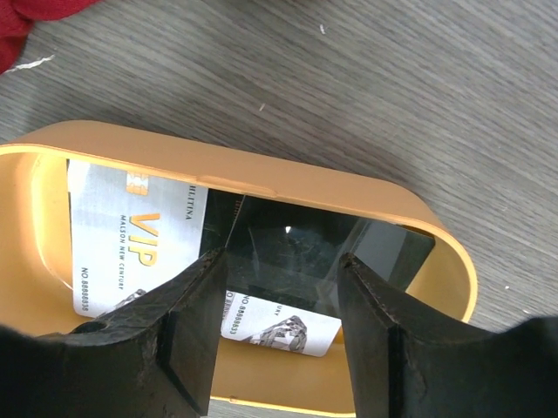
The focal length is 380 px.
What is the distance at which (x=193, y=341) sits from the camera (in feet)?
0.32

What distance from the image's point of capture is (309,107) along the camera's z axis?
0.15 meters

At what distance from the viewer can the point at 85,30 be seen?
0.14 meters

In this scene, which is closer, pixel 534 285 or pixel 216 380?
pixel 216 380

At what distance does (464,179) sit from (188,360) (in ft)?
0.44

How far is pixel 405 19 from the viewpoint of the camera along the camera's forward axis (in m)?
0.13

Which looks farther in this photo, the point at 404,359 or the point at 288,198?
the point at 288,198

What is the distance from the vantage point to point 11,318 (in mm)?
157

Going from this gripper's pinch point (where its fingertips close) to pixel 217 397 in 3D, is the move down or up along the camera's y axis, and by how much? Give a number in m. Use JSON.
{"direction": "down", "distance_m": 0.060}

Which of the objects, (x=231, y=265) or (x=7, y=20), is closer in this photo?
(x=7, y=20)

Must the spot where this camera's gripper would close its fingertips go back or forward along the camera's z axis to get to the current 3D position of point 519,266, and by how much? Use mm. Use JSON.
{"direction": "forward", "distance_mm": 32}

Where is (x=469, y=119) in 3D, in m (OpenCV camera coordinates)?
(0.077, -0.036, 0.150)

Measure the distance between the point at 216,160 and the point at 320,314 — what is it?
89mm

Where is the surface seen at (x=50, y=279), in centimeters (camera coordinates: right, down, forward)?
(-10.6, 3.3, 17.6)

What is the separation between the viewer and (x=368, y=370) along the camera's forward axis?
0.302 ft

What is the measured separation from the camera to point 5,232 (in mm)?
155

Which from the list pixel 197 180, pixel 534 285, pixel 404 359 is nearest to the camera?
pixel 404 359

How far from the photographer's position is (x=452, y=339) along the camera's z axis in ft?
0.20

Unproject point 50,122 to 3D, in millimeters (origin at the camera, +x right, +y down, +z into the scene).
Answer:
(-92, -35, 153)

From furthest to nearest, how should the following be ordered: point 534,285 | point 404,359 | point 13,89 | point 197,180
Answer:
point 534,285 > point 13,89 > point 197,180 > point 404,359

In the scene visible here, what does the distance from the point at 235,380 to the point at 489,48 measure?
0.560ft

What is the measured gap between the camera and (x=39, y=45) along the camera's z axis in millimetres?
141

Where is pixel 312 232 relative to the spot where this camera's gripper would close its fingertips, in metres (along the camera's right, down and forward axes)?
(0.013, -0.010, 0.006)

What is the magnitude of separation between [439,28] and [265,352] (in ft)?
0.52

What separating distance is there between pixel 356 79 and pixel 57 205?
13.5cm

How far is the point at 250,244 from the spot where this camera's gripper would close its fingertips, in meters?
0.02

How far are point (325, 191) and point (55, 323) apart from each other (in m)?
0.14
